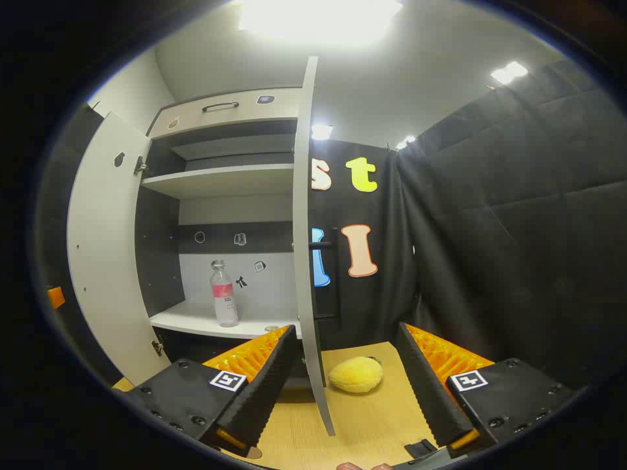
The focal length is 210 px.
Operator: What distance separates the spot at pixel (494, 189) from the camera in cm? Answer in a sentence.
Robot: The camera is 55 cm from the spot at pixel (494, 189).
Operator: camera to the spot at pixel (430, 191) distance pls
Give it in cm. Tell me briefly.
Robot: Somewhere near 95 cm.
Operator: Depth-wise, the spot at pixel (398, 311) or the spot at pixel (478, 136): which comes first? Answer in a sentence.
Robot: The spot at pixel (478, 136) is nearer.
